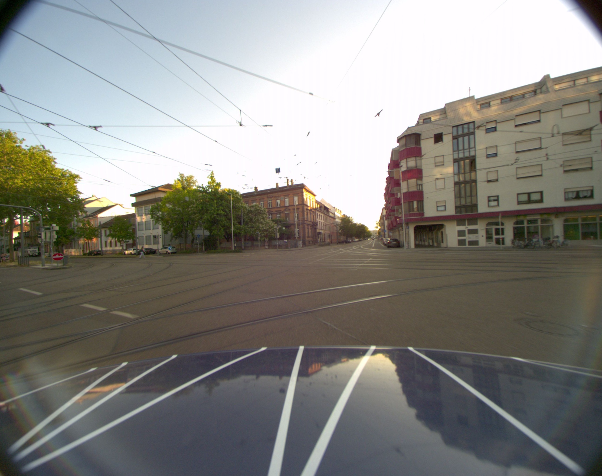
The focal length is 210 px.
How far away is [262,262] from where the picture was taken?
54.9ft

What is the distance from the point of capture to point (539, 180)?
71.7 feet

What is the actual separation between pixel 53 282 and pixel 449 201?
113 feet

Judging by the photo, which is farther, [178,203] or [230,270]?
[178,203]

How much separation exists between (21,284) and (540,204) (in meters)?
41.0

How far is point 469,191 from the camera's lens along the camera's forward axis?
26.7 metres

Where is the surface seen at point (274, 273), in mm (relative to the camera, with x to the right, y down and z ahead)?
(-1415, 1704, 10748)

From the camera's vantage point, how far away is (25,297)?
7739mm

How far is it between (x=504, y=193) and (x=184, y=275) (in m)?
31.7

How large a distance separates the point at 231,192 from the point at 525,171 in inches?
1543

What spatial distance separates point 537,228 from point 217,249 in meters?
44.1

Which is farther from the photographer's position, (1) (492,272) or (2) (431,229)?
(2) (431,229)

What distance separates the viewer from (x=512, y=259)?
1235 cm

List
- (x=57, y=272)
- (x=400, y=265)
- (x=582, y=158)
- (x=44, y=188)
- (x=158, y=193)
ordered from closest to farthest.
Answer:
(x=400, y=265) → (x=57, y=272) → (x=582, y=158) → (x=44, y=188) → (x=158, y=193)

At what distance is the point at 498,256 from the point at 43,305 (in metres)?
22.7

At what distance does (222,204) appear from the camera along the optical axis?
116 feet

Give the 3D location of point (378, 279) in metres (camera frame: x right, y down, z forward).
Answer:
(2.98, 1.54, 8.29)

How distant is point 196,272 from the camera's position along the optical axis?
1244 cm

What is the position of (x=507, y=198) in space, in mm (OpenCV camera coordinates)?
(22357, -4545, 22982)

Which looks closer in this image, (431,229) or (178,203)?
(431,229)

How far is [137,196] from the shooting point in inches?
2168

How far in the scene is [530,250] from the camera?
17980 mm

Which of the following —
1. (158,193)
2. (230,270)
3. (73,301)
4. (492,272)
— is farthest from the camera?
(158,193)
